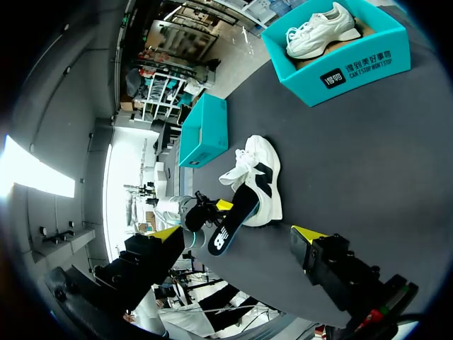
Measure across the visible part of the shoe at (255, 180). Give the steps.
True span ≈ 23.9 cm
Endpoints: (239, 150), (276, 219)
Span in pixels = √((276 − 239)² + (219 − 150)²) = 78 px
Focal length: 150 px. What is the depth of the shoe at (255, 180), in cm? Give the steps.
Depth = focal length × true span / span in pixels = 150 × 23.9 / 78 = 46.0 cm
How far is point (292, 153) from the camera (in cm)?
40.7
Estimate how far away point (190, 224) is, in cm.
40.5
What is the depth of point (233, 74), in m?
2.211
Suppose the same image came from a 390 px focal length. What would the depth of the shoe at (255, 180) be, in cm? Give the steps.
Depth = focal length × true span / span in pixels = 390 × 23.9 / 78 = 119.5 cm
